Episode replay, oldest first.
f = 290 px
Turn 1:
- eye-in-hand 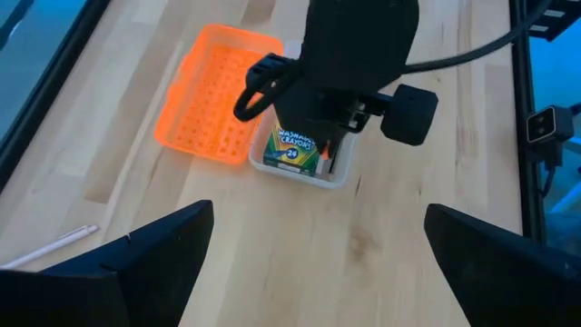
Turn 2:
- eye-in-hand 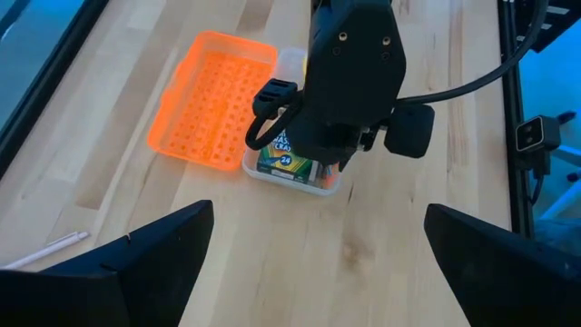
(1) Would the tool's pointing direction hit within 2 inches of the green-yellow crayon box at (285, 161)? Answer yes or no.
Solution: no
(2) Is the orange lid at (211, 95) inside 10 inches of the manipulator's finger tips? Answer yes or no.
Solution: no
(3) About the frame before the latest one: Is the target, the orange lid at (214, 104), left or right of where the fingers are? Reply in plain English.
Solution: Left.
